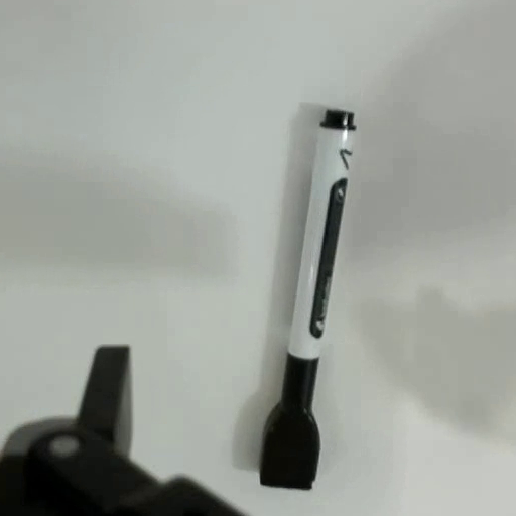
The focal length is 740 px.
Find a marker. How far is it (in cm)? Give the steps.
Location: (314, 298)
Edges: (285, 488), (333, 109)
Span in the image = √((333 − 285)² + (488 − 109)²) = 382 px
Actual span ≈ 12.0 cm
Depth = focal length × actual span / span in the image = 740 × 12.0 / 382 = 23.2 cm
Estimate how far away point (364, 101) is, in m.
0.213
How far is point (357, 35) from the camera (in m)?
0.208
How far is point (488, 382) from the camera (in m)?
0.237
